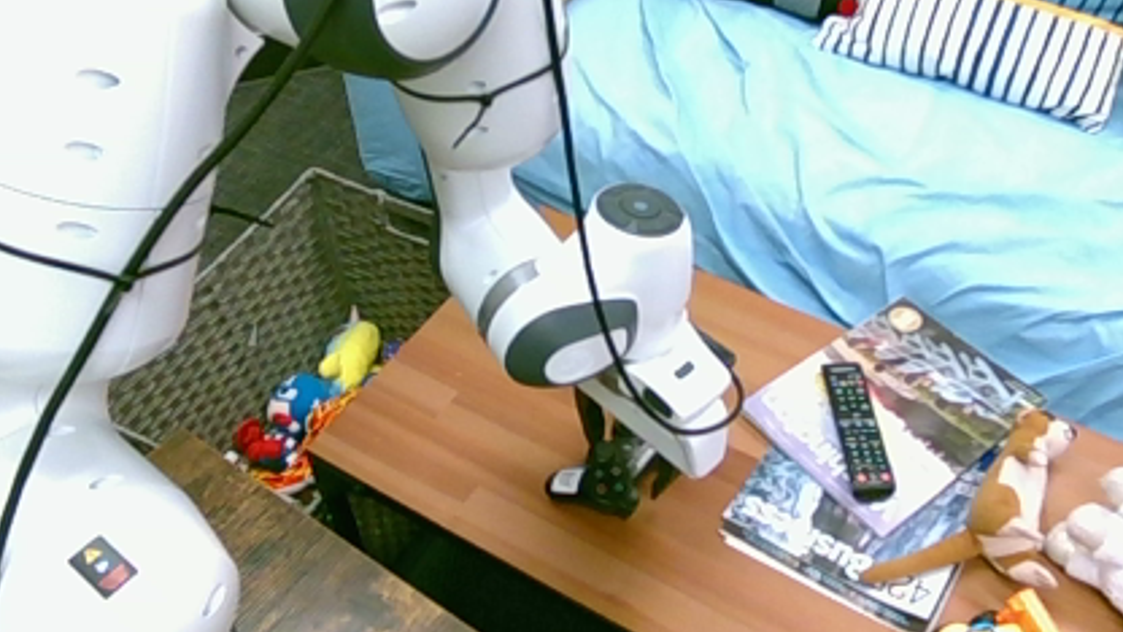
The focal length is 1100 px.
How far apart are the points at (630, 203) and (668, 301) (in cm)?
8.6
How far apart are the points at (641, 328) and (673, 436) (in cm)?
15.6
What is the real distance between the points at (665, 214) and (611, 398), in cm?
23.9
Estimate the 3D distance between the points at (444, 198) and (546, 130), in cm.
19.0
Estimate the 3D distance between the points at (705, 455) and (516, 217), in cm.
26.4
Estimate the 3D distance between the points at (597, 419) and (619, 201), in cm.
30.7
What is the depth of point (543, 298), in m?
0.824
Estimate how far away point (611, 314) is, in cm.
82.8
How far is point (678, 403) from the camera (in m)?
0.911
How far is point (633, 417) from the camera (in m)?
1.007
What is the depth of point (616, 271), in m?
0.830
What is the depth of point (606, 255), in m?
0.829
